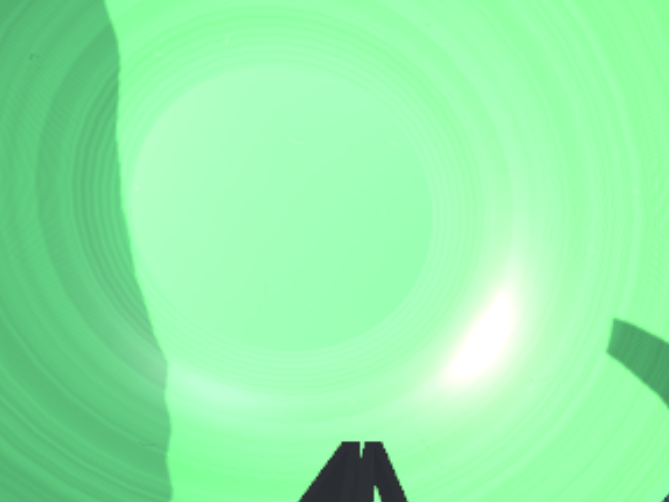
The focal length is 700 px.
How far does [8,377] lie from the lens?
0.173 m

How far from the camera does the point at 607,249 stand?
0.148m

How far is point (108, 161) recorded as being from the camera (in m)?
0.172

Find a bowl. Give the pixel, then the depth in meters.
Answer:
(205,168), 0.172 meters

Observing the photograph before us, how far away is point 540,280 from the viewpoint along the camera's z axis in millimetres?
163

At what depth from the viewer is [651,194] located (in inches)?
5.26

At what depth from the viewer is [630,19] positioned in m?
0.117

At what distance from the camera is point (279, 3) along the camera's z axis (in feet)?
0.509

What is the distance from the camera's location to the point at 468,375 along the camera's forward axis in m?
0.177
